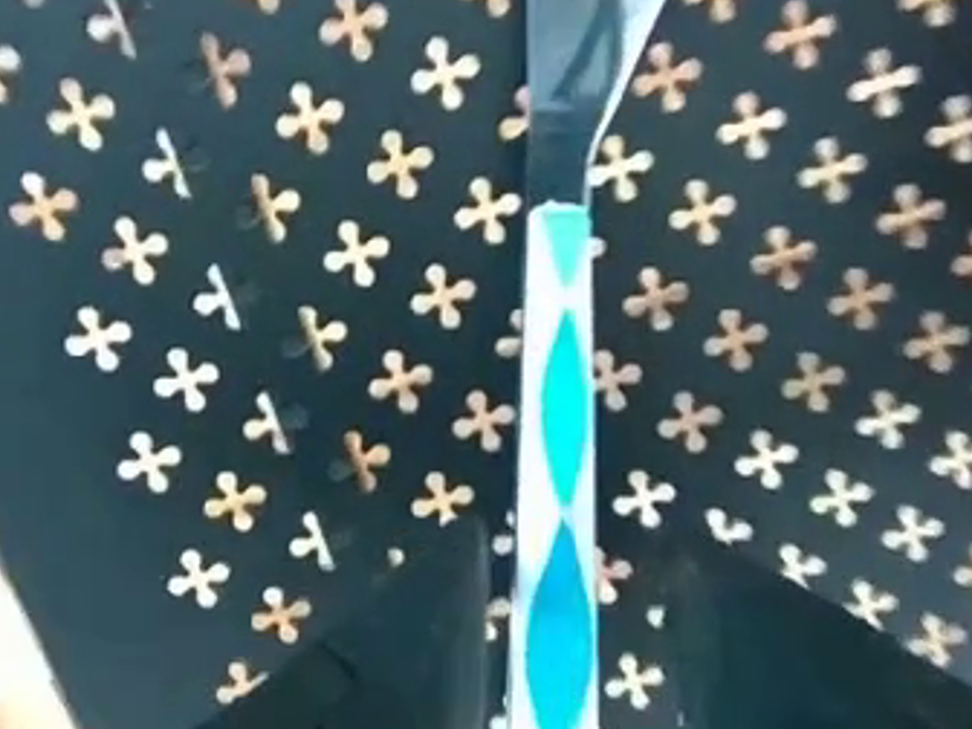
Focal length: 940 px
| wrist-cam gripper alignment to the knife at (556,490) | 0.2 cm to the left, then 0.7 cm up |
